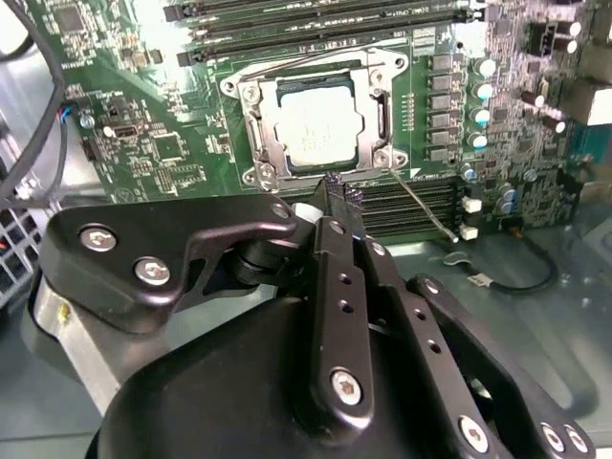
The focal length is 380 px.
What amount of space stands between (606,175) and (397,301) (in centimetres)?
19.7

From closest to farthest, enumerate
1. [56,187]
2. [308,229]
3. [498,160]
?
[308,229], [498,160], [56,187]

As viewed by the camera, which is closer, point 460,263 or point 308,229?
point 308,229

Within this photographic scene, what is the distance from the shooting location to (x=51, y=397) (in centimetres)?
19.6

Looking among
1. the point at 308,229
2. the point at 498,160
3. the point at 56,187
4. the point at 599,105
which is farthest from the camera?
the point at 56,187

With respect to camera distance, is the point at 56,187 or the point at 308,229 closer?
the point at 308,229

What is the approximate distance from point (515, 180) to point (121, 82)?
0.24 meters

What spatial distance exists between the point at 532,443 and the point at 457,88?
0.18 metres

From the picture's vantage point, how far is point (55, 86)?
19.4cm

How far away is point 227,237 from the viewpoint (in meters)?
0.09

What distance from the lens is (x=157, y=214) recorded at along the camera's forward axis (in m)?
0.08

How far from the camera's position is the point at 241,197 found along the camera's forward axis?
0.11 m

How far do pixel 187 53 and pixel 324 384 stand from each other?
19.4 cm

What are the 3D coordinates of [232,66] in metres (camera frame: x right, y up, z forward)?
(-0.039, 0.087, 0.204)

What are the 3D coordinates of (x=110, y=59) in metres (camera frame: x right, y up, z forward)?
(-0.105, 0.091, 0.204)

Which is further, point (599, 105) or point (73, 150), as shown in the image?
point (73, 150)

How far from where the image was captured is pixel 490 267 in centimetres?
23.5

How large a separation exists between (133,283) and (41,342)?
32mm

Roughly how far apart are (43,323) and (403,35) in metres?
0.20

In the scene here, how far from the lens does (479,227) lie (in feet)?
0.84

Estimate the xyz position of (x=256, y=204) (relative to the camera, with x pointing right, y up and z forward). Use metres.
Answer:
(-0.014, 0.007, 0.108)

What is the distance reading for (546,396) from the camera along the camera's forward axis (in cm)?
9.0

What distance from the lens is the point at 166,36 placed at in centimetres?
19.8
